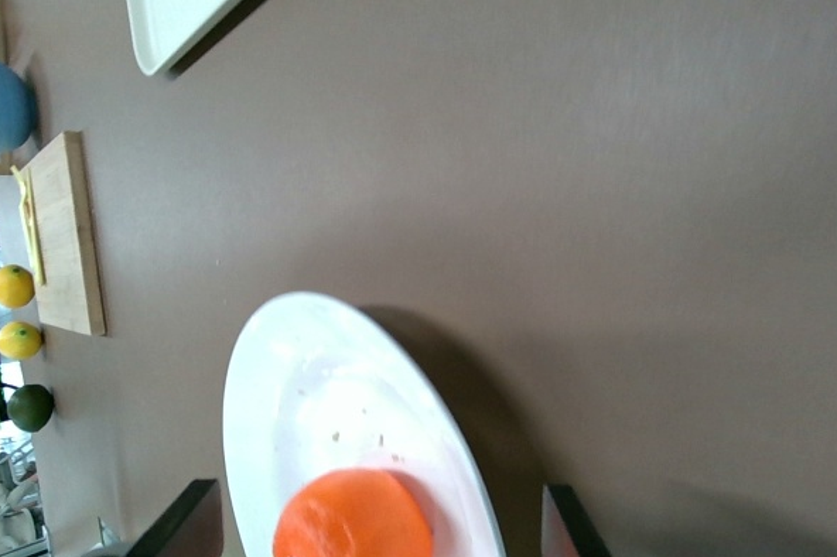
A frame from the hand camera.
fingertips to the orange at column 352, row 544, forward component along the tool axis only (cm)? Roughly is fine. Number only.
5
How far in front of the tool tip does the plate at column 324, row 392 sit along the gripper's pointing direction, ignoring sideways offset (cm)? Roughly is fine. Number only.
15
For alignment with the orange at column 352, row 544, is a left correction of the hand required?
Yes.
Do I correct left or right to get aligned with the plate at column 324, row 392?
left
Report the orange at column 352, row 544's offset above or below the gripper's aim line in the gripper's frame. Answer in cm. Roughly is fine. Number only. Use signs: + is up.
-5
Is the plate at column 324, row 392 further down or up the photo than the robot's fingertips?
Up.
